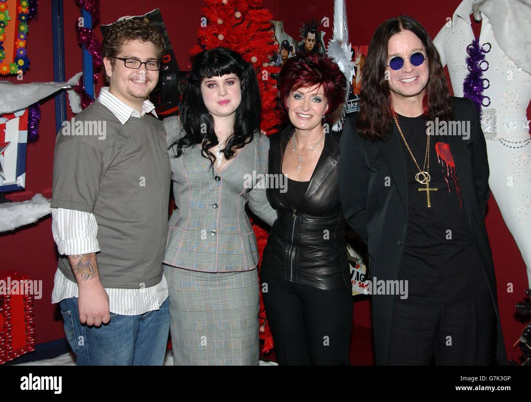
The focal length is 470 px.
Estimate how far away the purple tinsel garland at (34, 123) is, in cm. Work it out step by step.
Opposite edges: (34, 103), (34, 143)
Physical span ≈ 29.3 cm
Span in the image = 143 − 103 = 40 px
Distance from the camera = focal length × physical span / span in the image = 470 × 29.3 / 40 = 344.3 cm
